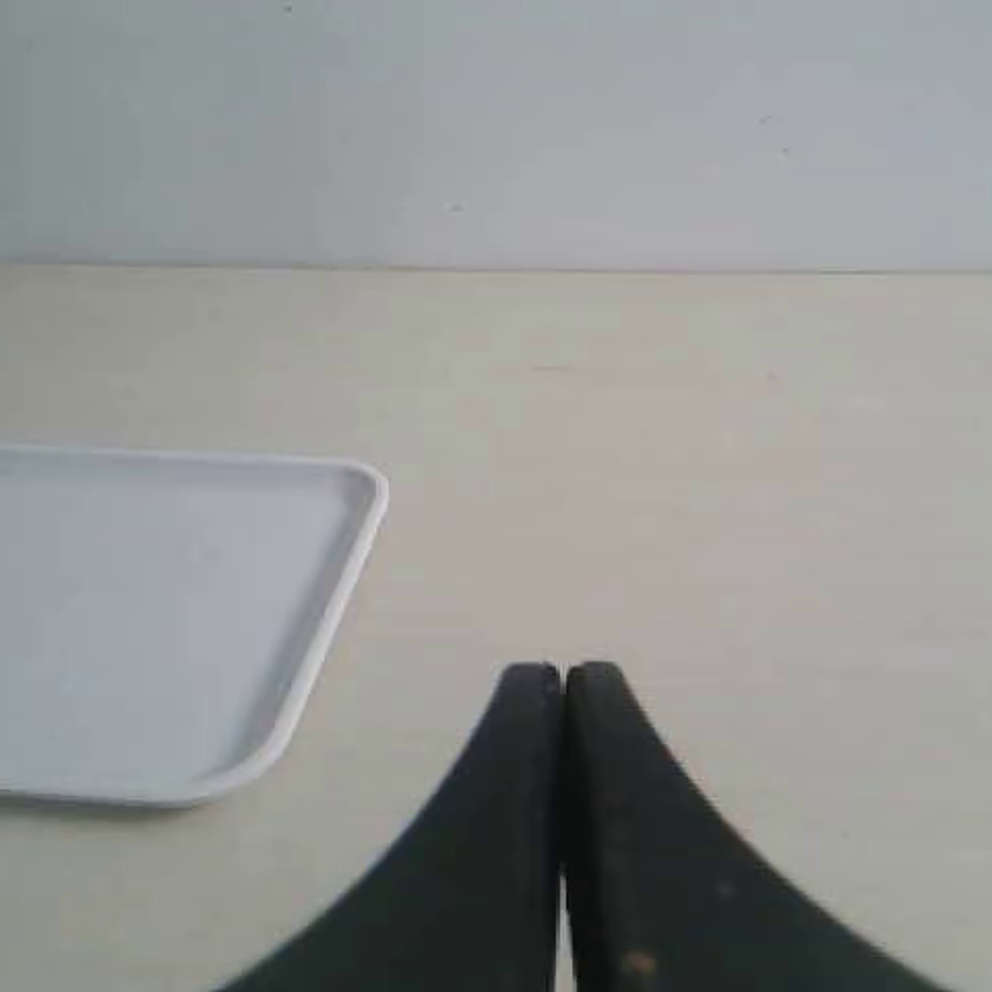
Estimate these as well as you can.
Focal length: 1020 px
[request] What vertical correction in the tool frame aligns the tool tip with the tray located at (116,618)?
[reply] 124 mm down
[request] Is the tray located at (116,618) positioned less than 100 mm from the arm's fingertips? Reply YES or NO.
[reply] NO
